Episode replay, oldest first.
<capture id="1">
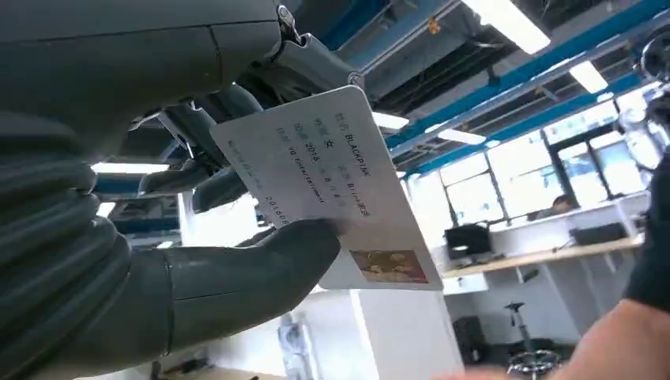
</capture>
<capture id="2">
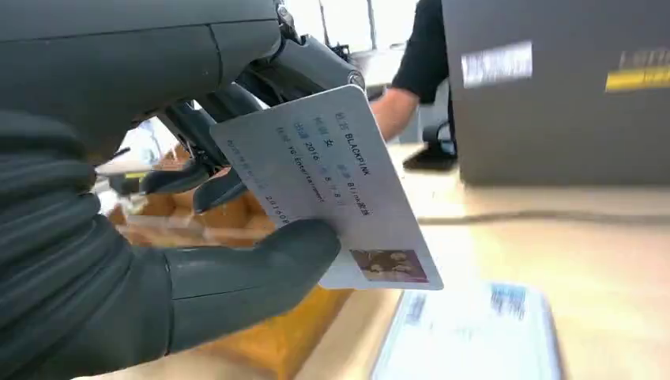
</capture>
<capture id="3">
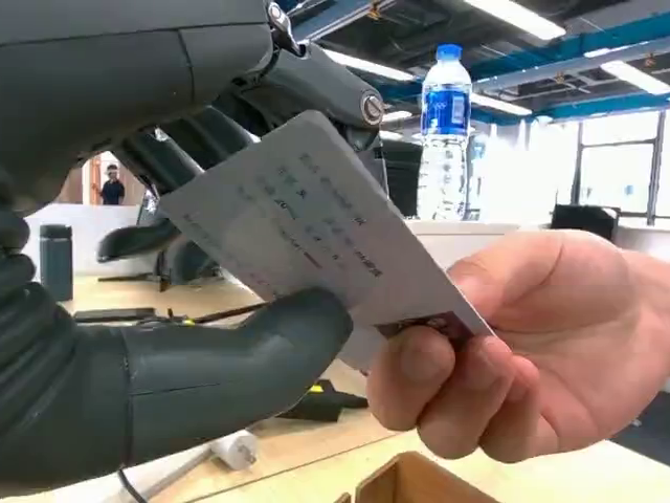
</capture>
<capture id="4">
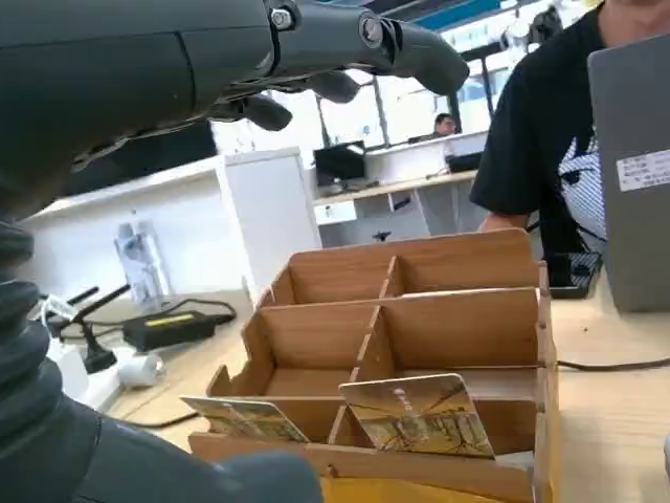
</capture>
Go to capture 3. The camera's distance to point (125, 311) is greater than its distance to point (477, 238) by 18 inches.
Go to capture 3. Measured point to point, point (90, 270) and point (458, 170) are 50 inches apart.
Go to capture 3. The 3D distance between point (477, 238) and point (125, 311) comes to 31 inches.
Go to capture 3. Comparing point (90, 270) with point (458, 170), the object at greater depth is point (90, 270).
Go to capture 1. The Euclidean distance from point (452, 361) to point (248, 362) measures 29 inches.
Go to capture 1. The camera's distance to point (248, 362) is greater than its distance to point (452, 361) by 20 inches.
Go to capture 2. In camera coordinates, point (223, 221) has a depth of 12 inches.
